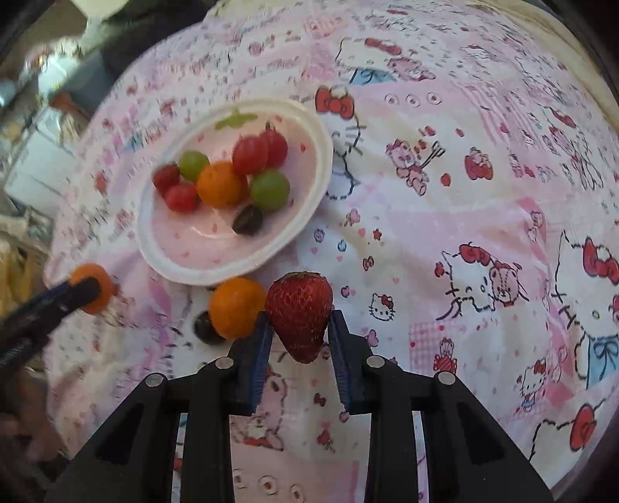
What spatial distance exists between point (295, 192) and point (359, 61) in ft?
0.643

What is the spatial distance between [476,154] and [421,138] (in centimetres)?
5.0

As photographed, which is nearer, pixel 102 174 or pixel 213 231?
pixel 213 231

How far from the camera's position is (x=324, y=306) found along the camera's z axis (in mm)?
114

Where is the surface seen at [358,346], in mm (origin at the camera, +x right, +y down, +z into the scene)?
(23, 35, 89)

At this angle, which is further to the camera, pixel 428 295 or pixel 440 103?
pixel 440 103

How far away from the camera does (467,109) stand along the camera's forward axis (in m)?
0.148

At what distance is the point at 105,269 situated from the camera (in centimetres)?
19.8

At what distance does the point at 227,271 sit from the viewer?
16.0cm

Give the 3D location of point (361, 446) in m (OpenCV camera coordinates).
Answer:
(0.035, 0.108, 0.101)

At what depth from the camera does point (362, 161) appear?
17.5 cm

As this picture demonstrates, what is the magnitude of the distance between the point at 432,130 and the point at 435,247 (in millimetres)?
105

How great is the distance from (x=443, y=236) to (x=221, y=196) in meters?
0.168

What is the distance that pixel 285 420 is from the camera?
12.3cm

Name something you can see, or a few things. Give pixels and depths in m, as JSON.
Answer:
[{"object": "loose orange", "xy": [237, 307], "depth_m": 0.137}, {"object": "strawberry", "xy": [300, 315], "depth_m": 0.111}, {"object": "dark grape", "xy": [205, 327], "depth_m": 0.150}]

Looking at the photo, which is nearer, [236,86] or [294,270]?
[294,270]

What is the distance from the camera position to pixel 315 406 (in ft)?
0.404

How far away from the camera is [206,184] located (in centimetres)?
17.5
